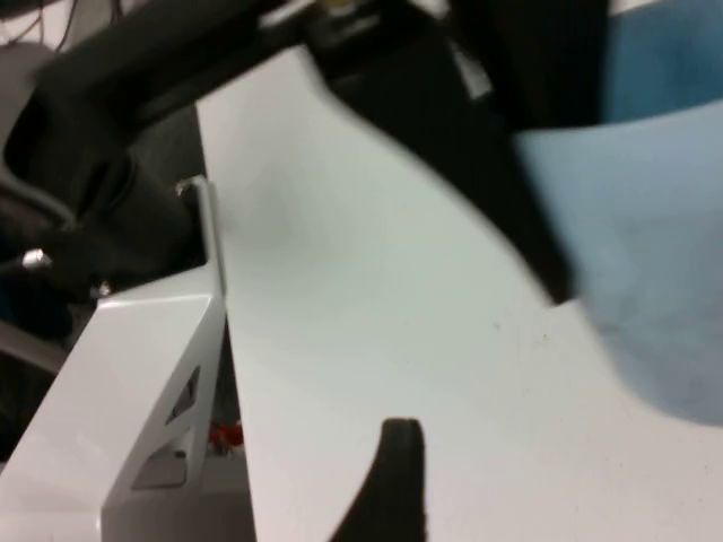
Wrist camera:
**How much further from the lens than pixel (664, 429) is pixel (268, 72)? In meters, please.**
0.245 m.

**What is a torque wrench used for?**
It is used to tighten a bolt or nut to a specific torque.

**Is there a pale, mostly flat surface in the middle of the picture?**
Yes, a pale, mostly flat surface fills the middle of the picture.

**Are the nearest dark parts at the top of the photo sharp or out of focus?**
They are blurry and out of focus.

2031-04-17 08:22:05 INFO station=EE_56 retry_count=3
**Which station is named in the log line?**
EE_56

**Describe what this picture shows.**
A close, tilted view shows black gripper-like parts beside a light blue rounded object over a white surface, with white and black equipment at the left.

